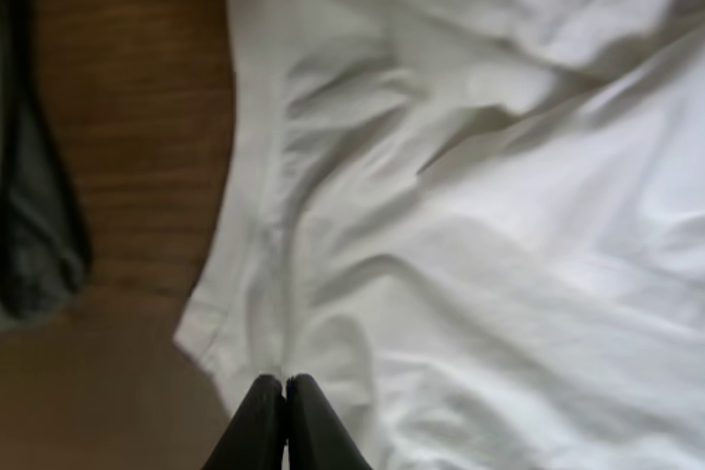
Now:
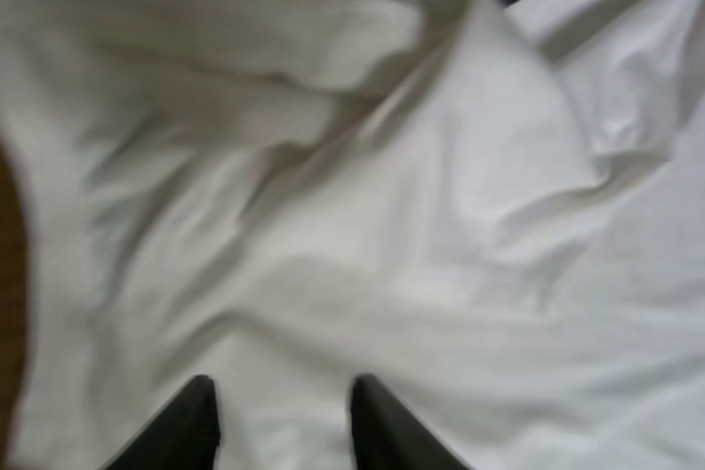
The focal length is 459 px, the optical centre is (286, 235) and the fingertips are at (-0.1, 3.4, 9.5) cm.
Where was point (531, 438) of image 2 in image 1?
[646, 447]
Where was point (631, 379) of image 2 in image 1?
out of view
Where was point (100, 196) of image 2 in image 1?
[301, 123]
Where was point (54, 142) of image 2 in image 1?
[270, 67]
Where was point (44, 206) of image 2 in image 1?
[249, 123]
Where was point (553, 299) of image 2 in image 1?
out of view
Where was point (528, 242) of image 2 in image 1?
[703, 255]
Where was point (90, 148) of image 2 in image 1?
[302, 78]
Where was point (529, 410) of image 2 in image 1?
[652, 420]
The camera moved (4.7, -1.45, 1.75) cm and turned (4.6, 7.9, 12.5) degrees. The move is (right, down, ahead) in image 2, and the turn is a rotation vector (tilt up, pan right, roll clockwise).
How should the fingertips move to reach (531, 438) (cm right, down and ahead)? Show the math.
In image 1: (646, 447)
Lens distortion: small
Corrected for the turn = (646, 447) rotated by (-4.6, -7.9, -12.5) degrees = (600, 397)
Shift in x = 600 − 531 = 69 px
Pixels from centre = 600 − 286 = 314 px
Depth = (focal length × move right − pixels from centre × move ahead) ÷ shift = (459 × 4.7 − 314 × 1.75) ÷ 69 = (2157.3 − 549.5) ÷ 69 = 1607.8 ÷ 69 = 23.3 cm
Right of the camera ≈ 12.6 cm
Down from the camera ≈ 10.4 cm
Offset = (right, down, depth) − fingertips = (12.6, 10.4, 23.3) − (-0.1, 3.4, 9.5) = (12.7, 7.0, 13.8) cm
If I closed now, would that point be between the fingertips? no
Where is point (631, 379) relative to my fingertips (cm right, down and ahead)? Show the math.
In image 1: out of view, so can't triangulate
Estimated depth ≈ 23.1 cm
Right of the camera ≈ 17.6 cm
Down from the camera ≈ 7.4 cm
Offset = (right, down, depth) − fingertips = (17.6, 7.4, 23.1) − (-0.1, 3.4, 9.5) = (17.7, 4.0, 13.6) cm
If I closed now, would that point be between the fingertips? no
